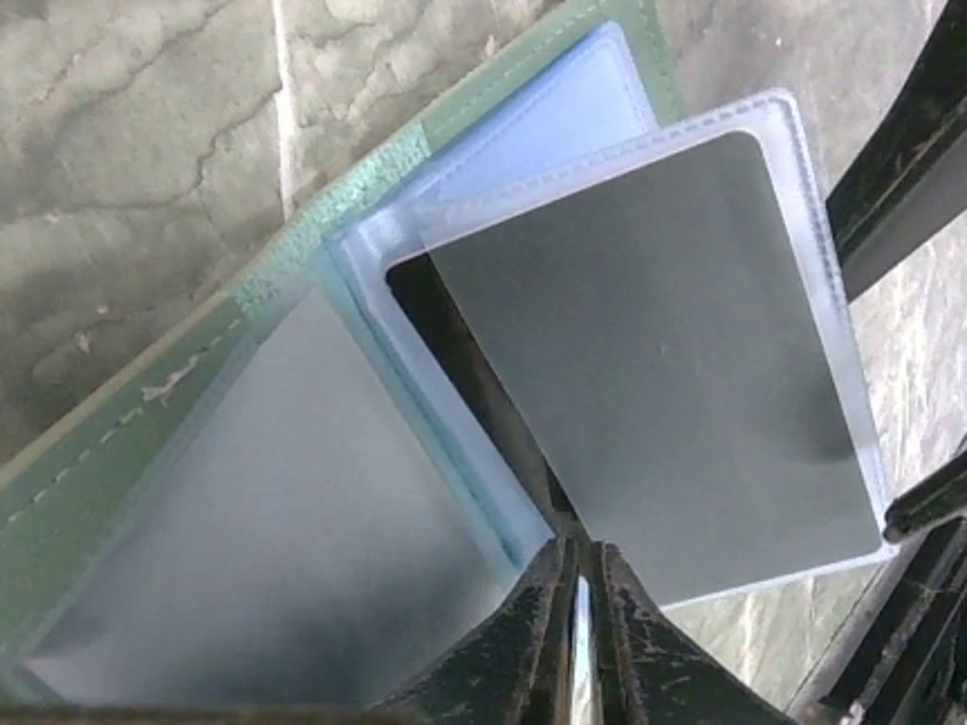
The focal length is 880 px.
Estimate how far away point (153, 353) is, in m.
0.102
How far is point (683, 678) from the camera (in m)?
0.087
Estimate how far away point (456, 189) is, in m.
0.134
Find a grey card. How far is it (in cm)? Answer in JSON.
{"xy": [649, 360], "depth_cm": 12.9}
